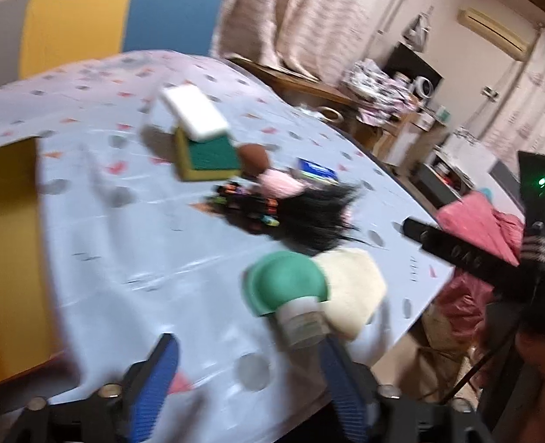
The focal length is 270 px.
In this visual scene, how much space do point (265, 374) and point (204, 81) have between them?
0.644 meters

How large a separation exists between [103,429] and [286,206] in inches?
10.64

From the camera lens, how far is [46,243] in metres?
0.185

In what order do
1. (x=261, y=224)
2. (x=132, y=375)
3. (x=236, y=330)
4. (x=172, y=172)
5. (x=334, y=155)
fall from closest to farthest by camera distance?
(x=132, y=375), (x=236, y=330), (x=261, y=224), (x=172, y=172), (x=334, y=155)

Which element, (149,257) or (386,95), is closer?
(149,257)

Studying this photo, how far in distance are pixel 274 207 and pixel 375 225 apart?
0.218 m

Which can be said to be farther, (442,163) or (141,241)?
(442,163)

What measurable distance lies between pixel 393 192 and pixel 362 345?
1.449 ft

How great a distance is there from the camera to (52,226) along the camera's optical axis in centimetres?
20.2

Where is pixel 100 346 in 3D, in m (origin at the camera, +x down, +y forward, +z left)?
(0.085, 0.146, 0.123)

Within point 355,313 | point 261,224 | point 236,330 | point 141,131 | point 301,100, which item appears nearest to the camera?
point 236,330

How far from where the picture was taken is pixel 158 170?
1.071 feet

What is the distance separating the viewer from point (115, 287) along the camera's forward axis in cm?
18.4

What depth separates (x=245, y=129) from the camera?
1.676 feet

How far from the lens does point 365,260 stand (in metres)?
0.300

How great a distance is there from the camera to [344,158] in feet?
1.993

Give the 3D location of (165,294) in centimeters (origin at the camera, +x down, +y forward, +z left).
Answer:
(5.9, 20.1, 8.8)

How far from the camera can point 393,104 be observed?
5.231 feet

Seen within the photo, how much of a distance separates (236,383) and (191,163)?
25.5 cm

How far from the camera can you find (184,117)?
1.047 feet

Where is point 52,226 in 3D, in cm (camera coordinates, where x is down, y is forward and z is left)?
(-0.6, 20.2, 21.7)

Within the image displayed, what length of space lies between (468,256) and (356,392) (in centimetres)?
12.0
